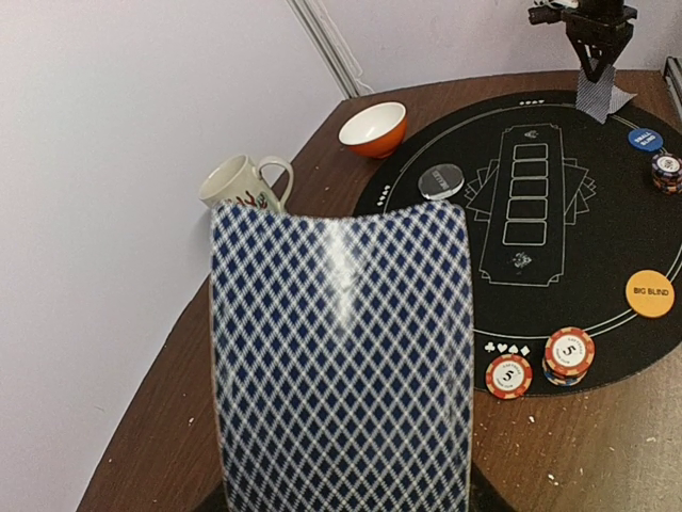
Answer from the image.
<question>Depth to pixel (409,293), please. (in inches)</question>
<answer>roughly 2.9 in</answer>
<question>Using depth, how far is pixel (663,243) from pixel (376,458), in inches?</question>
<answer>roughly 14.1 in</answer>
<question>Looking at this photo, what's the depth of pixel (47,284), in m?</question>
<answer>roughly 0.395 m</answer>
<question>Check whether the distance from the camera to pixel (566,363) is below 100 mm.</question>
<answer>no</answer>
